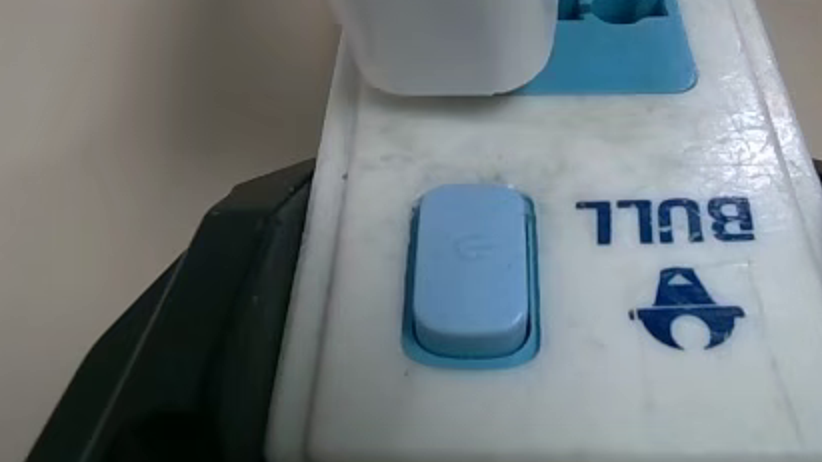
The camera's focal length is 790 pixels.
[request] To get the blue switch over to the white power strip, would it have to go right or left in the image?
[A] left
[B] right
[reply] B
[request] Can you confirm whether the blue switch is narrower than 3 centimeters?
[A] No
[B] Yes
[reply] B
